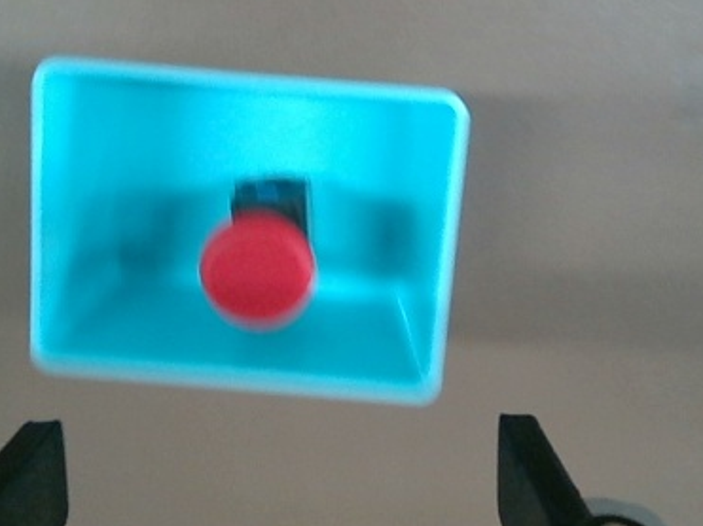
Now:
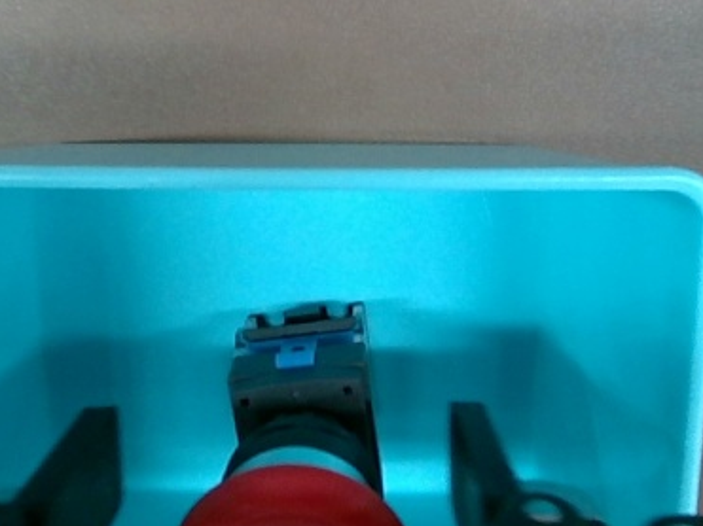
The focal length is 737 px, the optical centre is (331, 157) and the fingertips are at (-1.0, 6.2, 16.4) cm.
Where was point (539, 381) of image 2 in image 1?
[401, 235]
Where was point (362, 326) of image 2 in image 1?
[306, 187]
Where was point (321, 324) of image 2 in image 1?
[284, 187]
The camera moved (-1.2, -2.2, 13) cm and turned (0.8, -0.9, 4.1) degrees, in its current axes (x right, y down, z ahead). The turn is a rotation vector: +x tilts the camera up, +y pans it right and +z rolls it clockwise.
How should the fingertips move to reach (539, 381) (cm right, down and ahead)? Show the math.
Same point in image 1: (401, 235)
Lens distortion: small
With the camera's turn undone = (401, 235) rotated by (-0.8, 0.9, -4.1) degrees = (419, 240)
Parallax in y = 240 - 381 = -141 px
Pixels from centre = 240 - 157 = 83 px
Depth = (focal length × move down - pixels from centre × move ahead) / parallax = (737 × (-2.2) - 83 × 13) / (-141) = (-1621.4 - 1079) / (-141) = -2700.4 / (-141) = 19.2 cm
Right of the camera = (x - centre x) × depth / focal length = (539 - 331) × 19.2 / 737 = 5.4 cm
Down from the camera = (y - centre y) × depth / focal length = (381 - 157) × 19.2 / 737 = 5.8 cm
From the fingertips = (right, down, depth) - fingertips = (5.4, 5.8, 19.2) - (-1.0, 6.2, 16.4) = (6.4, -0.4, 2.8) cm
Between the fingers? no
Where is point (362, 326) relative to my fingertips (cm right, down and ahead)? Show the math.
Same point in image 1: (306, 187)
Lens distortion: small
With the camera's turn undone = (306, 187) rotated by (-0.8, 0.9, -4.1) degrees = (320, 199)
Parallax in y = 199 - 326 = -127 px
Pixels from centre = 199 - 157 = 42 px
Depth = (focal length × move down - pixels from centre × move ahead) / parallax = (737 × (-2.2) - 42 × 13) / (-127) = (-1621.4 - 546) / (-127) = -2167.4 / (-127) = 17.1 cm
Right of the camera = (x - centre x) × depth / focal length = (362 - 331) × 17.1 / 737 = 0.7 cm
Down from the camera = (y - centre y) × depth / focal length = (326 - 157) × 17.1 / 737 = 3.9 cm
From the fingertips = (right, down, depth) - fingertips = (0.7, 3.9, 17.1) - (-1.0, 6.2, 16.4) = (1.7, -2.3, 0.7) cm
Between the fingers? no
